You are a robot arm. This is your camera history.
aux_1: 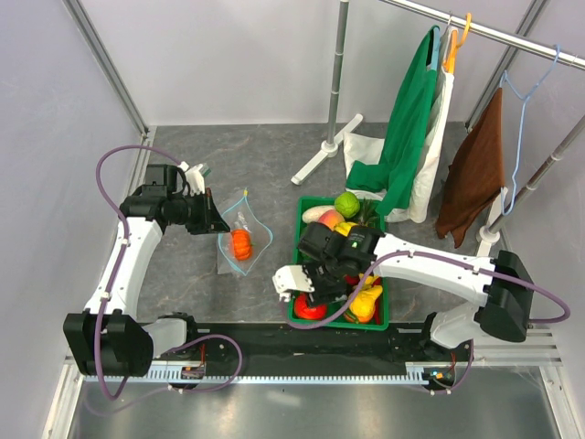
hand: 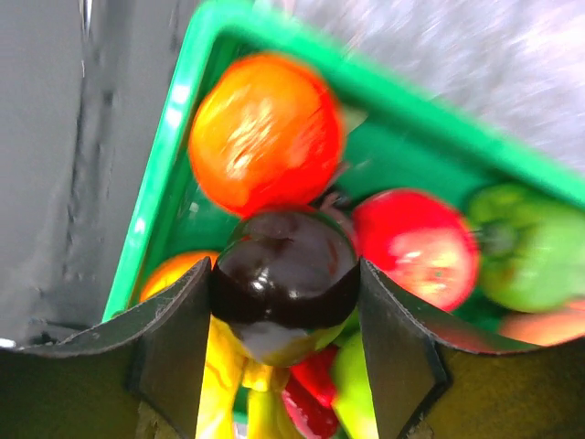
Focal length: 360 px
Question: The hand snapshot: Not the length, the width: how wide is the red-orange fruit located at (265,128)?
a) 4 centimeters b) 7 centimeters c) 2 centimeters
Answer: b) 7 centimeters

